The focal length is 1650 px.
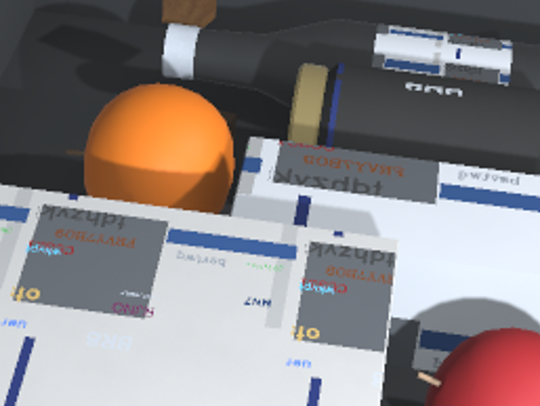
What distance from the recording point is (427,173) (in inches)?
30.63

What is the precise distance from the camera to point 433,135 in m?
0.826

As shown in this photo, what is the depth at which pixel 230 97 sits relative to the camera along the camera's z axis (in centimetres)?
95.4

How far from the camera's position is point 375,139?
0.828 meters

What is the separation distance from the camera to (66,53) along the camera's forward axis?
97.9 cm

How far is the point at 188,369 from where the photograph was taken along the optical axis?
2.150 ft

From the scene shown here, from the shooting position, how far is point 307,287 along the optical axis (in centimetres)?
68.8
